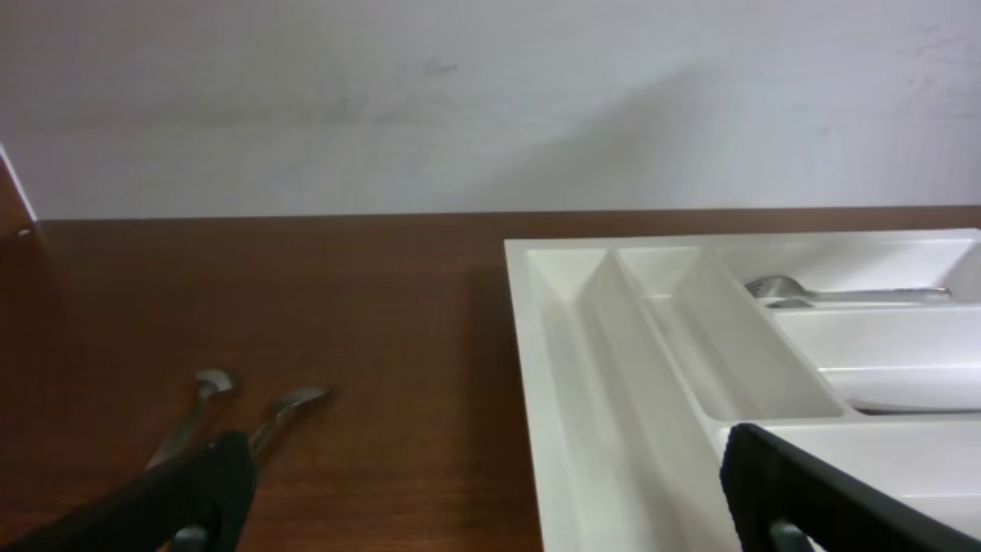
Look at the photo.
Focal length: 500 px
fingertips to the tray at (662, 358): 0.24 metres.
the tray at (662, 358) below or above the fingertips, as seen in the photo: Above.
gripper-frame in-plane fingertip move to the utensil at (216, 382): 0.20 metres left, then 0.15 metres down.
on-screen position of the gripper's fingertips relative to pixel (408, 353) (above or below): Below.
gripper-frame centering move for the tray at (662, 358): 0.11 metres right, then 0.11 metres down.
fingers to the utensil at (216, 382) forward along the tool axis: 0.21 metres.
